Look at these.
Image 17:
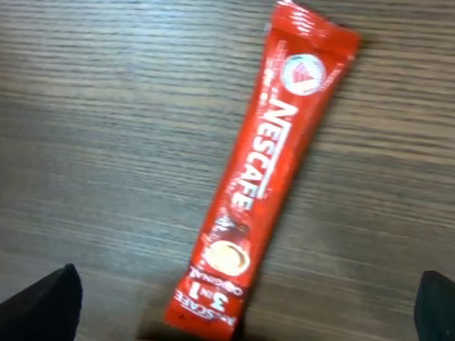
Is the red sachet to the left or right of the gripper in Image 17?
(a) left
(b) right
b

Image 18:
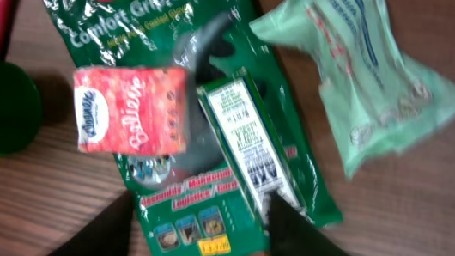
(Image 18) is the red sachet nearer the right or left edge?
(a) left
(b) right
a

